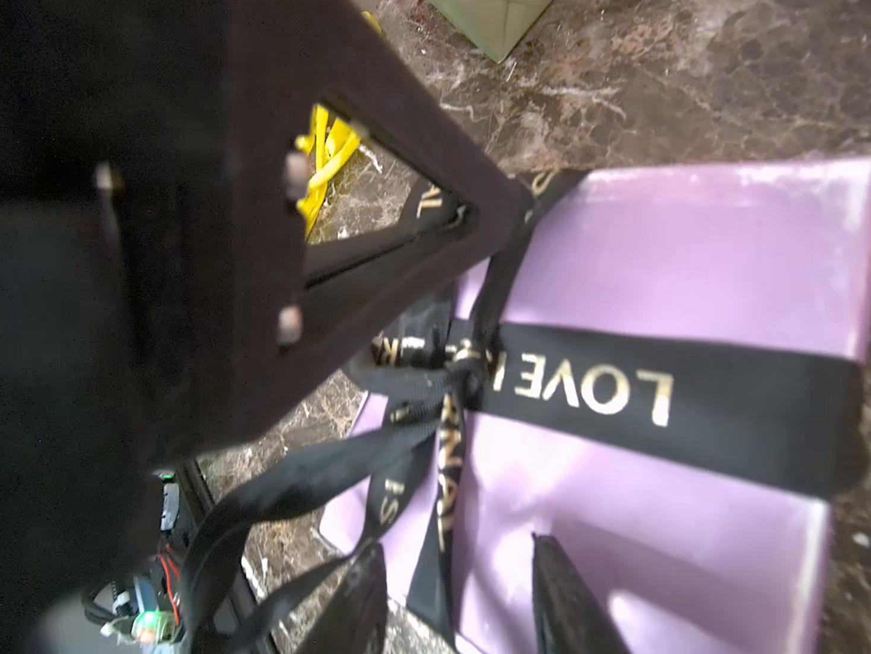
If the gripper were to line up with the black ribbon bow located at (589, 387), would it shift left or right?

right

What's the camera's distance to the black ribbon bow located at (589, 387) in centimeters?

9.9

